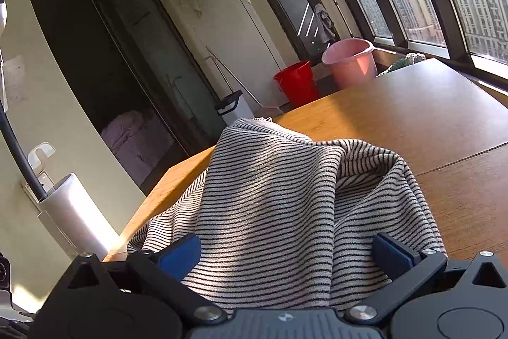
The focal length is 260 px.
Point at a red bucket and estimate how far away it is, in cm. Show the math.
Location: (296, 83)
Edges: (283, 91), (313, 78)
Apparent size = √((313 - 283)² + (91 - 78)²) = 33 px
Actual size ≈ 27.2 cm
Distance = focal length × actual size / apparent size = 260 × 27.2 / 33 = 214.3 cm
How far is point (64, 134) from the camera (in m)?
0.636
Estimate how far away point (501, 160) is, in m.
0.143
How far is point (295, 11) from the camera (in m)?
2.049
